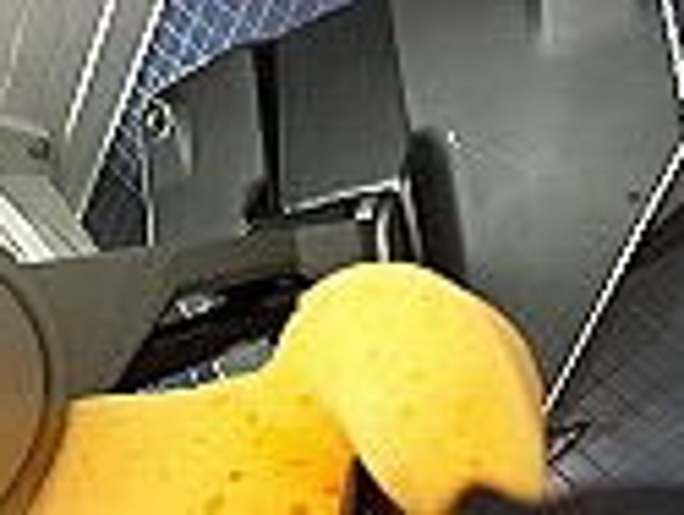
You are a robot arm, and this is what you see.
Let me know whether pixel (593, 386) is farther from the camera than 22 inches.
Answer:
yes
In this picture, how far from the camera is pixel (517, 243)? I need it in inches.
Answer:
roughly 17.4 inches
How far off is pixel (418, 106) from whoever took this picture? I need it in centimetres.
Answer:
roughly 48.8 centimetres
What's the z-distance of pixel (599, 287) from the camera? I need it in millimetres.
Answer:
roughly 410 millimetres
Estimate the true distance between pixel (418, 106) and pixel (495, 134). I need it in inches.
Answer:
roughly 3.3 inches
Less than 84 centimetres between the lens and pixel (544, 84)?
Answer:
yes
